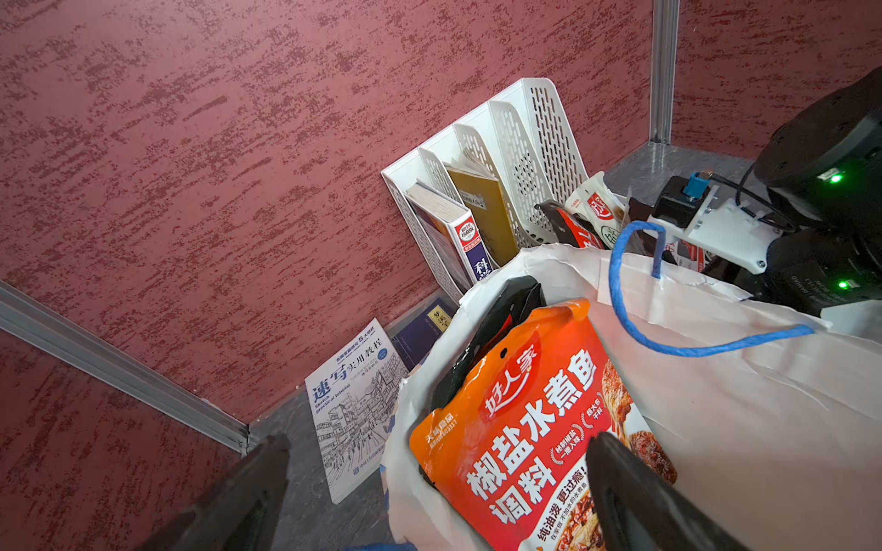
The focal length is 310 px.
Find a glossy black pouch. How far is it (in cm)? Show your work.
Pixel: (501, 315)
Endpoints: (440, 380), (537, 282)
Size in pixels = √((537 - 440)² + (380 - 282)²) = 138 px
Actual size ≈ 12.4 cm
Depth = focal length · actual size / size in pixels = 310 · 12.4 / 138 = 27.9 cm
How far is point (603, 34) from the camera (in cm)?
62.3
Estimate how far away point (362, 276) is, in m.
0.635
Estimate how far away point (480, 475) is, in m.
0.256
